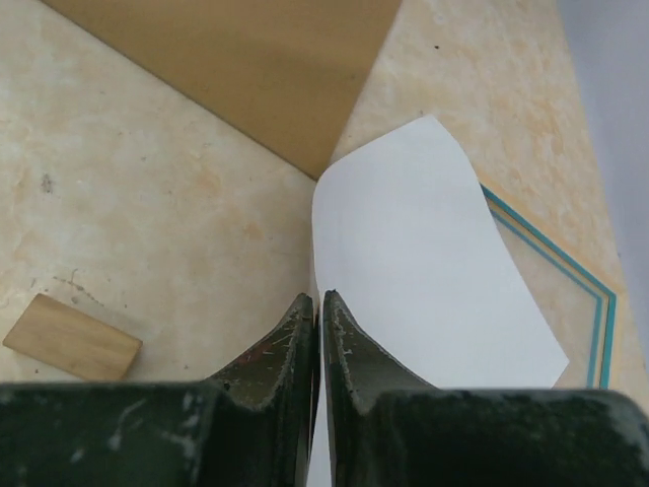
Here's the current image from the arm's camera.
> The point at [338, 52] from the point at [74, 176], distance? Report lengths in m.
0.254 meters
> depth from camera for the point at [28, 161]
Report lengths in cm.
26.8 centimeters
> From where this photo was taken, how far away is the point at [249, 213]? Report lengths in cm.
32.9 centimeters
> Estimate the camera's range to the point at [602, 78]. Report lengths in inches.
23.7 inches
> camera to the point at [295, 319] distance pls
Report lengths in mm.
120 millimeters
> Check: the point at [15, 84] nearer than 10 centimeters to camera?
No
